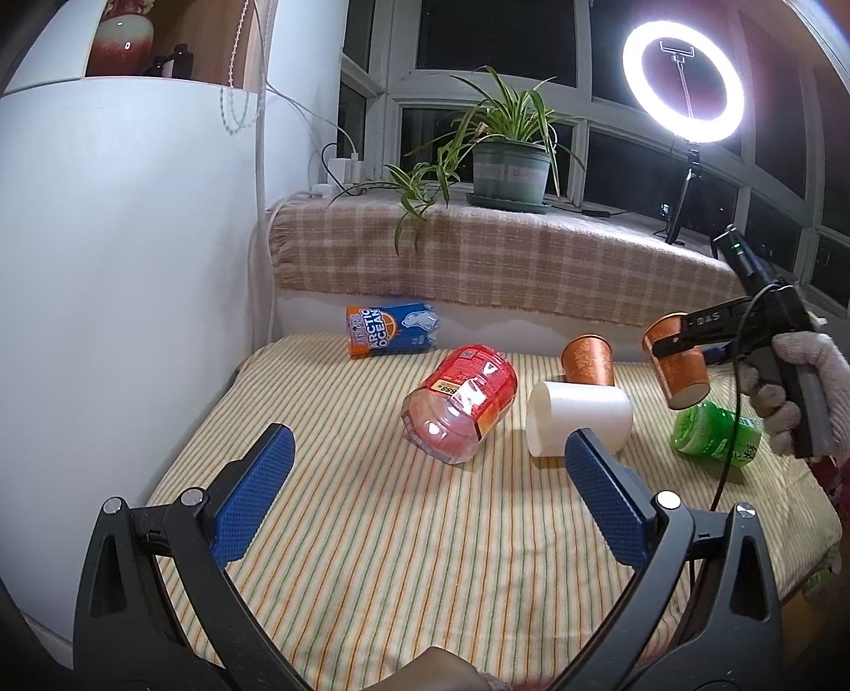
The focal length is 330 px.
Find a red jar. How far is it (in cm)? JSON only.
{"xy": [460, 404], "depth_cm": 25.3}
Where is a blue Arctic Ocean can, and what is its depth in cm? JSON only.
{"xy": [391, 330], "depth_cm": 42.6}
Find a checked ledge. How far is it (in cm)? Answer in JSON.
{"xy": [505, 266], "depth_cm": 43.1}
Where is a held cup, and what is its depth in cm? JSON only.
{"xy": [678, 367], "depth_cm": 25.2}
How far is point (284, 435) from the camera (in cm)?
9.8
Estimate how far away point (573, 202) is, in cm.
102.9
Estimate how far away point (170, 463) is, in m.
0.28
